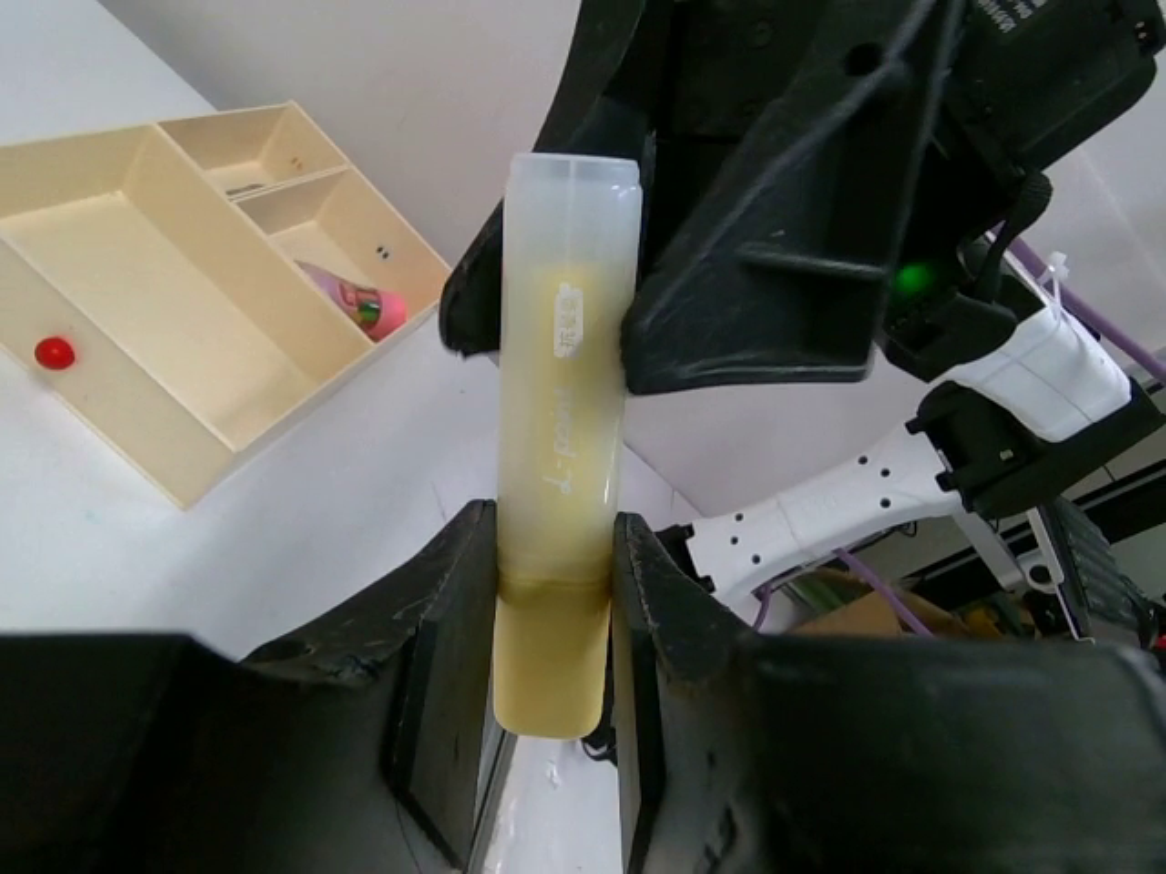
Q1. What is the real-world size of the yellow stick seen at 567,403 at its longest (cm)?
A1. 11 centimetres

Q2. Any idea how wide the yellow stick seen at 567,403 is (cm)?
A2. 2 centimetres

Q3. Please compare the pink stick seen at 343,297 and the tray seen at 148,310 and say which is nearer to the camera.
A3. The tray

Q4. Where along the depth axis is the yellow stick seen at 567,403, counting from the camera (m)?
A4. 0.13 metres

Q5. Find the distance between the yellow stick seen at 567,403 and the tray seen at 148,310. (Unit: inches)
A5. 19 inches

